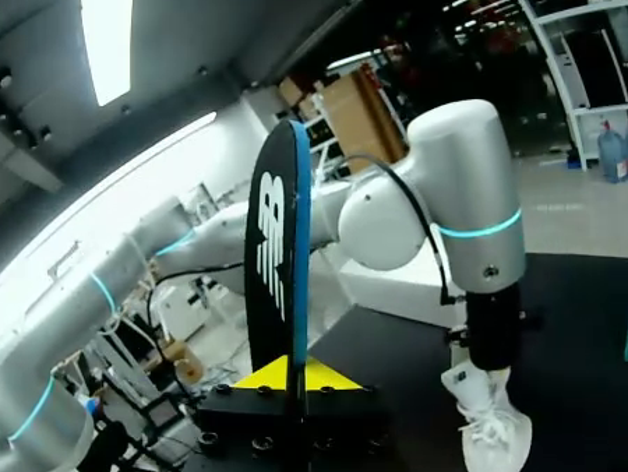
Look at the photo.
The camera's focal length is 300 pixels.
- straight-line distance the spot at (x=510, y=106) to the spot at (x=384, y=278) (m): 3.46
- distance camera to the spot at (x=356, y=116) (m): 3.36
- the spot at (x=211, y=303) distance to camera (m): 3.52
